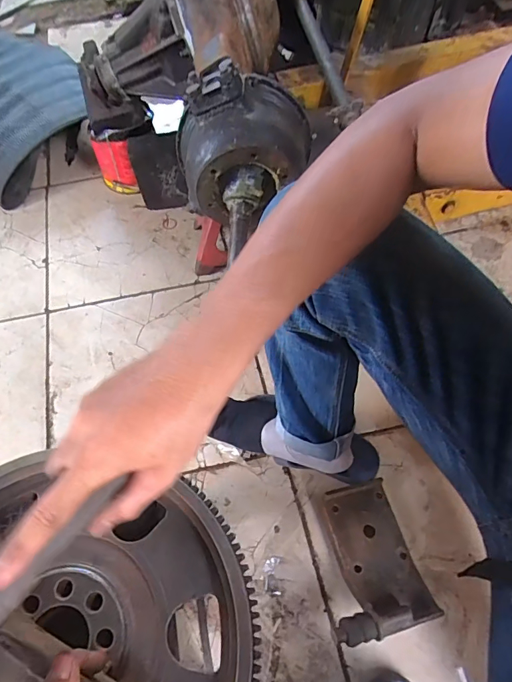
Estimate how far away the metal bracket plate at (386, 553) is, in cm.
64.1
